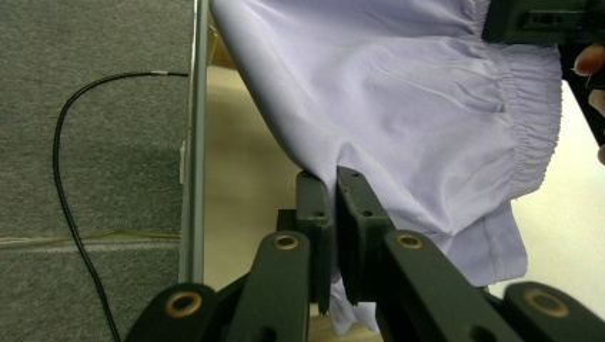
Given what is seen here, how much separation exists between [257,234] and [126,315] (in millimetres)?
672

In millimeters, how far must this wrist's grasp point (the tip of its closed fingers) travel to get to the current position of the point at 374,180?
31

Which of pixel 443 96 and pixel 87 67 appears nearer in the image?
pixel 443 96

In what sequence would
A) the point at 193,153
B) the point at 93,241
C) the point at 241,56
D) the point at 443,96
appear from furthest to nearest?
the point at 93,241 → the point at 443,96 → the point at 193,153 → the point at 241,56

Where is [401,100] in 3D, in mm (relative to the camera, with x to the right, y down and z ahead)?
(58, -42, 182)

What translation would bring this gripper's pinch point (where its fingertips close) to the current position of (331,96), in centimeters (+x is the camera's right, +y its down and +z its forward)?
(0.6, -4.8, 5.3)

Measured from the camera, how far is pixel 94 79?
87.3 centimetres

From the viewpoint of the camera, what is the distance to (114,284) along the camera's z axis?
0.727m

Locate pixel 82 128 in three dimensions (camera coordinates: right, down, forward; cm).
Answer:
(-58.4, -11.2, 81.4)

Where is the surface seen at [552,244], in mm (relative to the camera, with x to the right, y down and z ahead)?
(350, 102, 430)

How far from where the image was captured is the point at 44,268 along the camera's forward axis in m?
0.685

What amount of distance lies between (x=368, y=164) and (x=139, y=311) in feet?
2.612

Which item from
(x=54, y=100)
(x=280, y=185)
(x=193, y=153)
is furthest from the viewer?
(x=54, y=100)

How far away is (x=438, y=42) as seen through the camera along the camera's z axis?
0.198m

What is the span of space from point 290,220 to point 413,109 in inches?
4.90

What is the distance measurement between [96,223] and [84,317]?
0.694ft

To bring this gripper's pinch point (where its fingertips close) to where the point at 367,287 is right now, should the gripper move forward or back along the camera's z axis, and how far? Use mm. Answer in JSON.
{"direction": "back", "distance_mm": 36}

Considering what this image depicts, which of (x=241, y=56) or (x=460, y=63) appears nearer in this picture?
(x=241, y=56)

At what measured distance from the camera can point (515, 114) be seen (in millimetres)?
189

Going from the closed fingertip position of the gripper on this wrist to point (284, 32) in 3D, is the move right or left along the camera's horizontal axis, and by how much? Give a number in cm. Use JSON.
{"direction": "left", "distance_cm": 2.0}

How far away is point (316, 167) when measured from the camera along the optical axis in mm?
107

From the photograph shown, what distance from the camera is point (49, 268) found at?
2.257 feet

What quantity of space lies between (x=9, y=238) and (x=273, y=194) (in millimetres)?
760

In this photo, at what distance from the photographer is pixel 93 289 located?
27.92 inches

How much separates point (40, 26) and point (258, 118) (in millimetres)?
975

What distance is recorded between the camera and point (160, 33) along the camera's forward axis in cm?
102.4

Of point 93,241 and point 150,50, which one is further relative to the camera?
point 150,50
